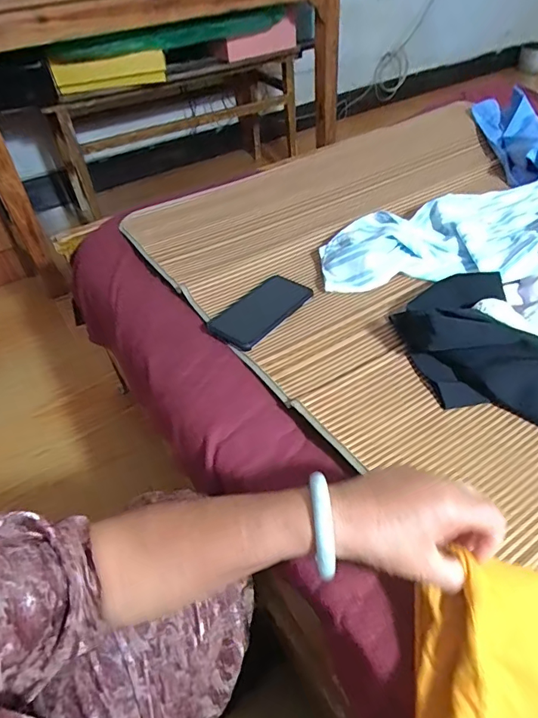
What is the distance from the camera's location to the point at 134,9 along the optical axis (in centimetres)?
123.9

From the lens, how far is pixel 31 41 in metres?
1.305

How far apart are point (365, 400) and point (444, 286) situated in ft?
0.716

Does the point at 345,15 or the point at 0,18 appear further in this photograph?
the point at 345,15

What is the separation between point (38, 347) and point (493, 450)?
1.237m

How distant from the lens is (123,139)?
62.05 inches

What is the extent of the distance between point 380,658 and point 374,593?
47 millimetres

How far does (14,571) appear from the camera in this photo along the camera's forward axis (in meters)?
0.298

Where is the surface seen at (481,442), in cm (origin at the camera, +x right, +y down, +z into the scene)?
(23.4, 9.2, 49.7)

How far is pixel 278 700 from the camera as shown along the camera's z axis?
0.706 meters

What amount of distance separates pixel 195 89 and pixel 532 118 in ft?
4.264

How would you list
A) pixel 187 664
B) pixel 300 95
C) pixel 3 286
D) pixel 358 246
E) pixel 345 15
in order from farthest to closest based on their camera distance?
pixel 345 15
pixel 300 95
pixel 3 286
pixel 358 246
pixel 187 664

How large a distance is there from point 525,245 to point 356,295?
0.260m

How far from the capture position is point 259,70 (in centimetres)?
175.2

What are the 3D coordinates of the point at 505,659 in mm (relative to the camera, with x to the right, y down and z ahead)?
(171, 217, 326)

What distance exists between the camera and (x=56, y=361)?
1288mm

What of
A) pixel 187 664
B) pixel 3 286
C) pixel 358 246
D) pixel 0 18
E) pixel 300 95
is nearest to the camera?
pixel 187 664

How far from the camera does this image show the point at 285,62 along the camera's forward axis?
5.600ft

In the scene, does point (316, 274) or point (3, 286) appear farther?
point (3, 286)

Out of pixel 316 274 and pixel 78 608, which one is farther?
pixel 316 274

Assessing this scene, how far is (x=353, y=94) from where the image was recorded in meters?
2.511

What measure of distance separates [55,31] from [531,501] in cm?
151.3

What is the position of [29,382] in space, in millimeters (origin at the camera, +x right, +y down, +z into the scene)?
(-660, 64, 1273)
